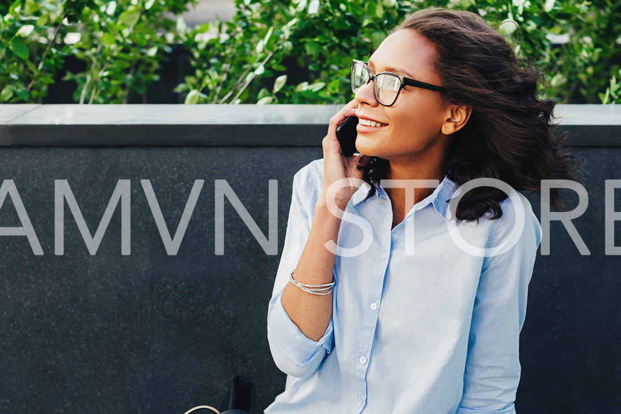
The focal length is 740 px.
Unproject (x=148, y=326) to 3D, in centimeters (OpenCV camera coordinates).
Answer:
(-59, 44, 270)

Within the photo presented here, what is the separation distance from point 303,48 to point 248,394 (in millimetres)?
1925

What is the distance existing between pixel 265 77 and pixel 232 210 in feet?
5.37

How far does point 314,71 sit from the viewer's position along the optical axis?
4.14m

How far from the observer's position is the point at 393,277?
6.04 ft

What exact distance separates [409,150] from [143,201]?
117 cm

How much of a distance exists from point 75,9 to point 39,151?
143cm

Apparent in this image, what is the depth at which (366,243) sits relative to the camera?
73.3 inches

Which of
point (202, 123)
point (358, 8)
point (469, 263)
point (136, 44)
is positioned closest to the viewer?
point (469, 263)

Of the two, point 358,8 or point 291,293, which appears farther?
point 358,8

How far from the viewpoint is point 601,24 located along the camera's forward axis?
406cm

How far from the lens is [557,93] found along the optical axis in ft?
7.93

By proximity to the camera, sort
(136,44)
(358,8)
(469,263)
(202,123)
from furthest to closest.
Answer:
(136,44)
(358,8)
(202,123)
(469,263)

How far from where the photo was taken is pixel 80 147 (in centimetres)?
262

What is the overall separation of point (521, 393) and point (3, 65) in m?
2.86

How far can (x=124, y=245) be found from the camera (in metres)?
2.66

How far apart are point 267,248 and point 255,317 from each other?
26 centimetres

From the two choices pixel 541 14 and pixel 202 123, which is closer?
pixel 202 123

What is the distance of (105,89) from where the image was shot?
12.8 feet

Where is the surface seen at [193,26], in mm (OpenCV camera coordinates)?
(-1146, -1767, 7327)

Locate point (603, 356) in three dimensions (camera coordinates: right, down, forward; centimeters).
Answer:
(107, 55, 267)

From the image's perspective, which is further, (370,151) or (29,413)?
(29,413)

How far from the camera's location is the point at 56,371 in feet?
8.92
